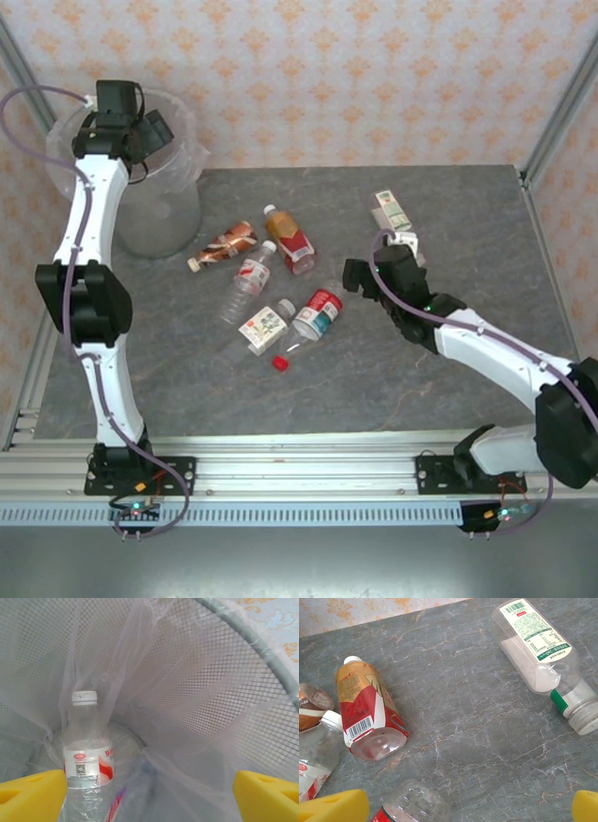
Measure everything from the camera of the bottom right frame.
Operator: Is the red-labelled bottle near (405, 821) positioned to the left or right of the gripper in this frame? Use a full sentence.
Robot: In the photo, the red-labelled bottle near (405, 821) is found to the left of the gripper.
Operator: How much further along its pointing direction must the tool tip go to reach the level of the red-labelled bottle near (405, 821)? Report lengths in mm. Use a full sentence.
Robot: The approach-axis offset between the TCP and the red-labelled bottle near (405, 821) is 58 millimetres.
Operator: wrist camera: gripper needs up or down to point at the red-labelled bottle near (405, 821)? Use a full sentence.
Robot: Aiming the end effector at the red-labelled bottle near (405, 821) requires, in the camera image, a move down.
